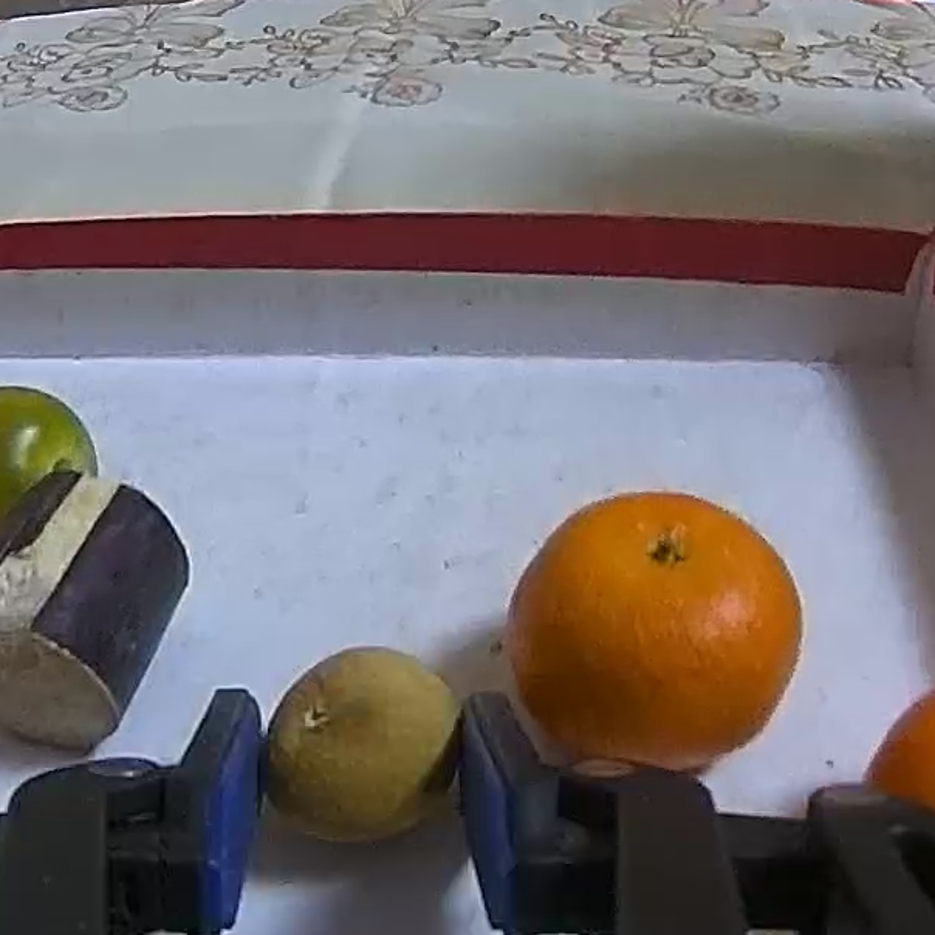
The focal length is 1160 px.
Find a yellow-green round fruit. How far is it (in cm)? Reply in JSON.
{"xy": [361, 751], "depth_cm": 13.2}
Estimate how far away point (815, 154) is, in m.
0.348
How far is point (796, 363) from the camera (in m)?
0.250
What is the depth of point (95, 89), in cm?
43.4
